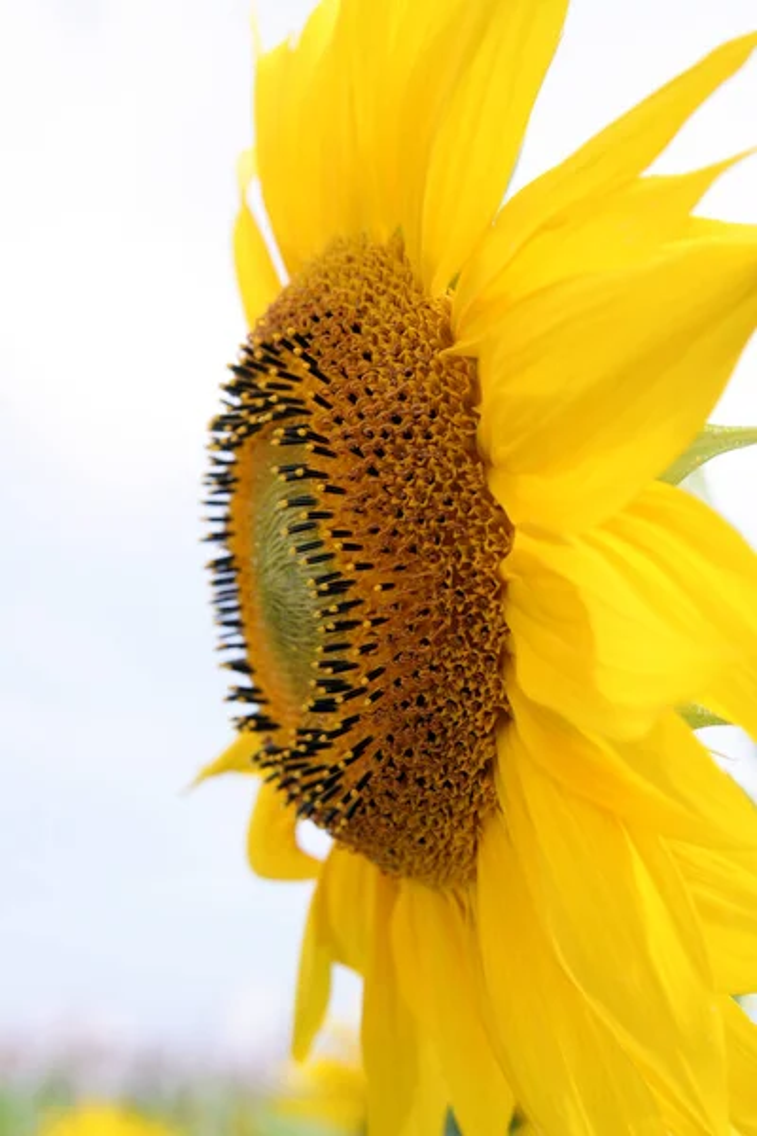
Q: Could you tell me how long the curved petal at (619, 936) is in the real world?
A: Approximately 7.1 centimeters
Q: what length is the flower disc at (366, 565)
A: Approximately 11.2 centimeters
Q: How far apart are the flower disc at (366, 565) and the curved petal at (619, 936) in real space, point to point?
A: Approximately 7.9 centimeters
